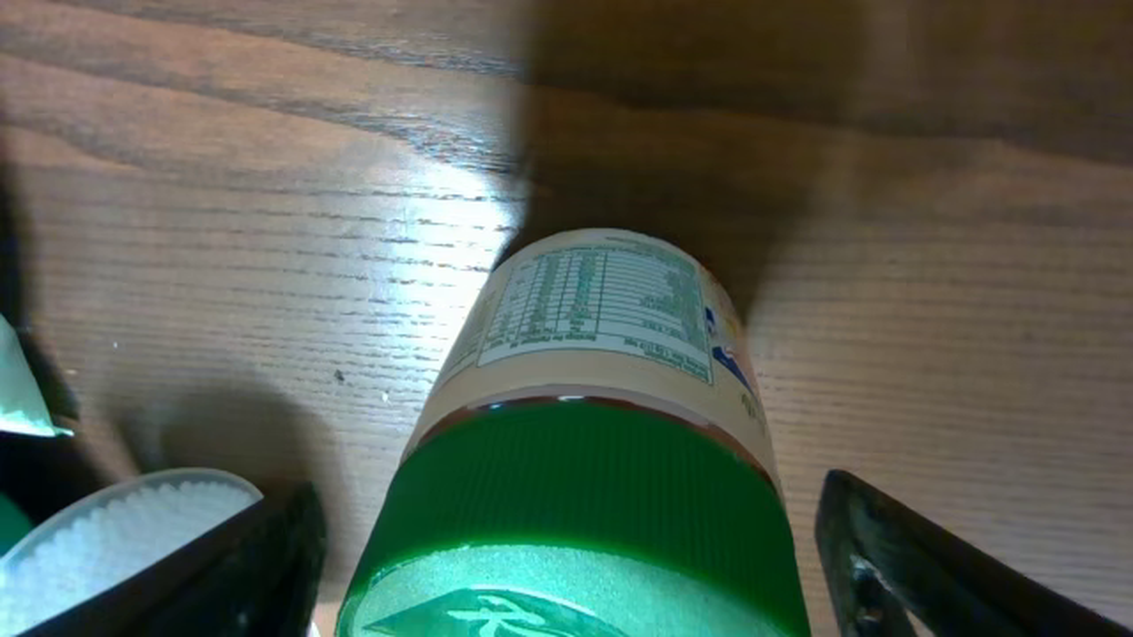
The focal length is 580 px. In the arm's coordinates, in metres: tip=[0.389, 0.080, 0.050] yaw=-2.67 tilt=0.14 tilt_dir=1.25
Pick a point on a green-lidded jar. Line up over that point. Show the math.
Green-lidded jar: pixel (585, 515)
Spot straight below the gripper: (586, 331)
Offset right in the picture: about 0.006 m
Offset up in the picture: about 0.022 m (measured in the arm's xy plane; from this camera angle, the point appears below the landing spot)
Picture right, in the arm's axes = (cos(yaw), sin(yaw)) = (cos(-2.67), sin(-2.67)) = (-0.891, -0.454)
Picture up, in the arm's axes = (-sin(yaw), cos(yaw)) = (0.454, -0.891)
Move = offset right * picture right + offset up * picture up = 0.006 * (-0.891, -0.454) + 0.022 * (0.454, -0.891) = (0.005, -0.022) m
Goal = tip + move = (0.389, 0.080) + (0.005, -0.022) = (0.394, 0.058) m
Length of the move = sqrt(0.005^2 + (-0.022)^2) = 0.023 m
Lined up to begin with (within 0.02 m)? 0.023 >= 0.02, so no
